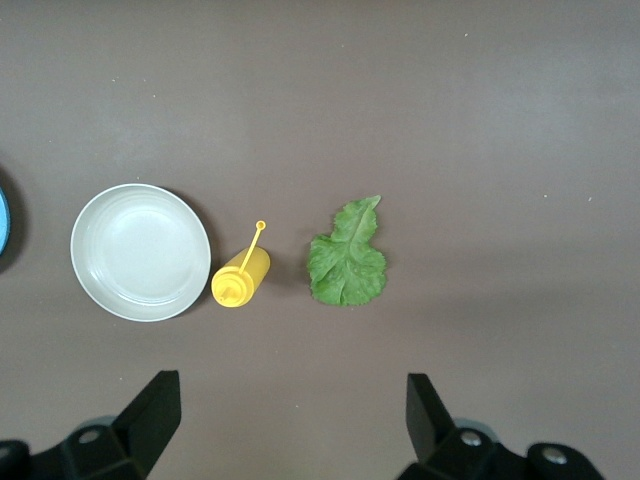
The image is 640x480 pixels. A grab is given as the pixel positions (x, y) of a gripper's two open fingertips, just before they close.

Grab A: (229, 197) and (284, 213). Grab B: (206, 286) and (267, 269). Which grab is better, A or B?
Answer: B

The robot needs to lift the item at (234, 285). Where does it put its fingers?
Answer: [[221, 256], [263, 294]]

